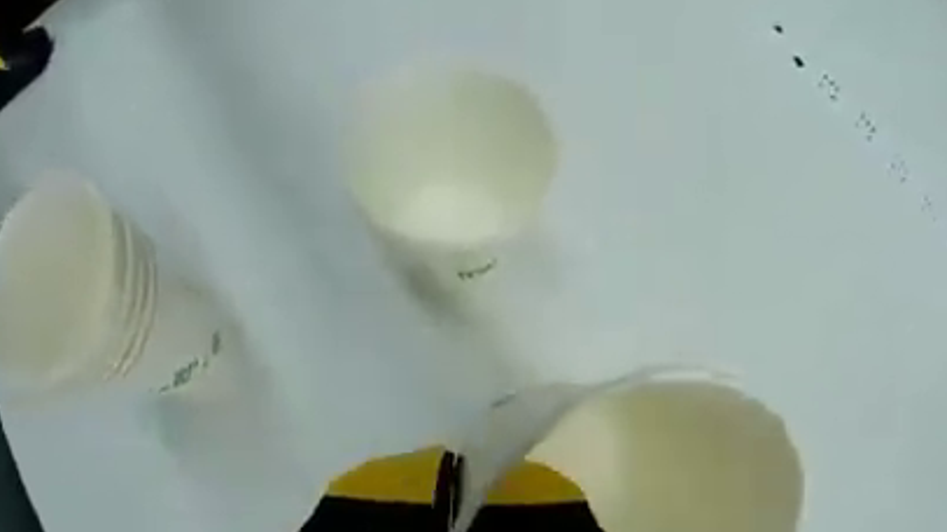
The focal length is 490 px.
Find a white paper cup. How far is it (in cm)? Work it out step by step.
Position in the image: (453, 150)
Endpoints: (354, 122), (539, 207)
Apparent size = √((539 − 354)² + (207 − 122)²) = 204 px
Actual size ≈ 6.9 cm
Depth = focal length × actual size / apparent size = 490 × 6.9 / 204 = 16.6 cm
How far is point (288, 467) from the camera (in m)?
0.187
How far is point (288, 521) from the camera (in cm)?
17.7
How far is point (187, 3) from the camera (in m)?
0.311
